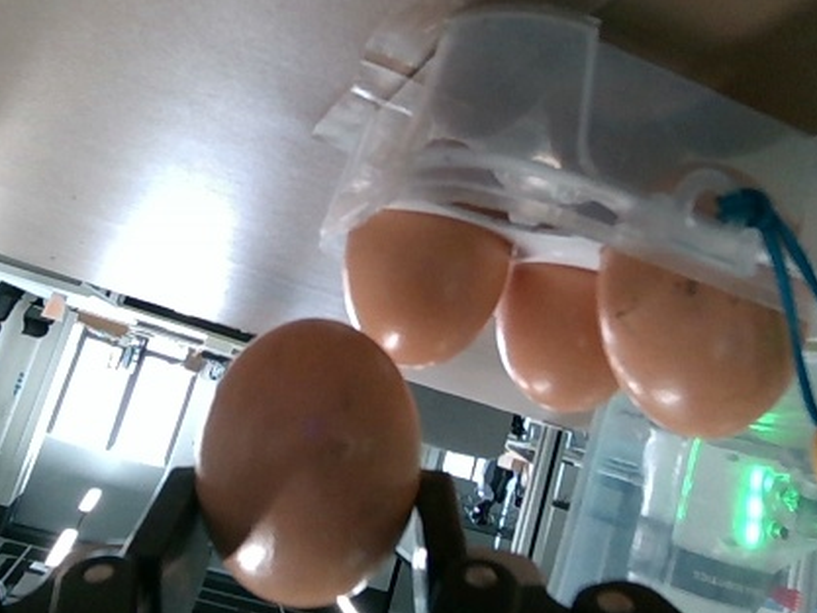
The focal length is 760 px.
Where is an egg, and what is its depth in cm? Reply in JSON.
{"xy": [308, 455], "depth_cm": 13.7}
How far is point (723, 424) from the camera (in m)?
0.147
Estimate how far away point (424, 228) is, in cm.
18.0
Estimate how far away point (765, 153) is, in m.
0.142
